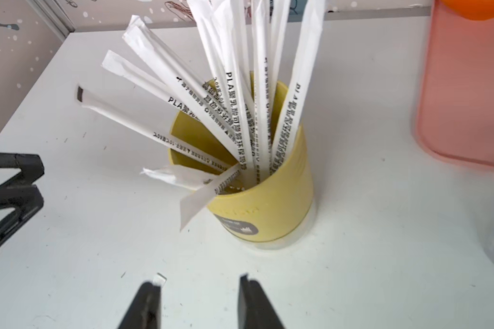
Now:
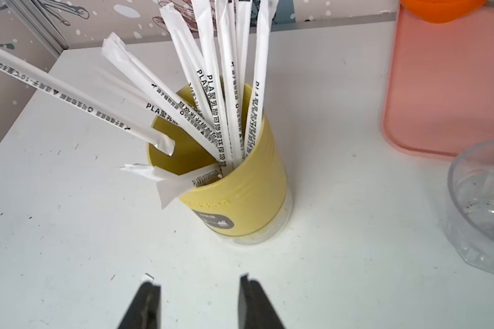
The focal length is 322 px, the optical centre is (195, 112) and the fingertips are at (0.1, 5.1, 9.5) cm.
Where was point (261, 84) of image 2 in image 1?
[303, 87]
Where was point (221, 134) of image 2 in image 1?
[242, 133]
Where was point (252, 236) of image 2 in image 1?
[275, 242]
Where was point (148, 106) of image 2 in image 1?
[170, 100]
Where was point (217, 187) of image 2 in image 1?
[247, 195]
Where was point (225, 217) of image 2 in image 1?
[251, 223]
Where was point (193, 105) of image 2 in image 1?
[219, 101]
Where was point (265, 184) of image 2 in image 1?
[293, 190]
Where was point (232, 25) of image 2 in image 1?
[267, 16]
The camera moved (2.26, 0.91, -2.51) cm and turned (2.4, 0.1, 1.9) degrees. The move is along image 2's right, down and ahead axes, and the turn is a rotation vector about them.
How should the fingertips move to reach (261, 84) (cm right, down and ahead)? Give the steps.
Same point in image 1: (303, 87)
Lens distortion: small
With the camera's turn undone = (303, 87) rotated by (-2.4, -0.1, -1.9) degrees = (301, 97)
Parallax in x = 301 - 261 = 40 px
Pixels from centre = 301 - 195 = 106 px
Depth = (focal length * move right - pixels from centre * move ahead) / parallax = (322 * 2.26 - 106 * (-2.51)) / 40 = (727.72 - (-266.06)) / 40 = 993.78 / 40 = 24.8 cm
Right of the camera ≈ 5.1 cm
Down from the camera ≈ -2.0 cm
Offset = (right, down, depth) - fingertips = (5.1, -2.0, 24.8) - (0.1, 5.1, 9.5) = (5.0, -7.1, 15.3) cm
If I closed now, would that point be between the fingertips? no
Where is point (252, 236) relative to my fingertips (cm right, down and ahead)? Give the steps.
Same point in image 1: (275, 242)
Lens distortion: small
With the camera's turn undone = (275, 242) rotated by (-2.4, -0.1, -1.9) degrees = (280, 255)
Parallax in x = 280 - 252 = 28 px
Pixels from centre = 280 - 195 = 85 px
Depth = (focal length * move right - pixels from centre * move ahead) / parallax = (322 * 2.26 - 85 * (-2.51)) / 28 = (727.72 - (-213.35)) / 28 = 941.07 / 28 = 33.6 cm
Right of the camera ≈ 6.0 cm
Down from the camera ≈ 12.0 cm
Offset = (right, down, depth) - fingertips = (6.0, 12.0, 33.6) - (0.1, 5.1, 9.5) = (5.9, 6.9, 24.1) cm
If I closed now, would that point be between the fingertips? no
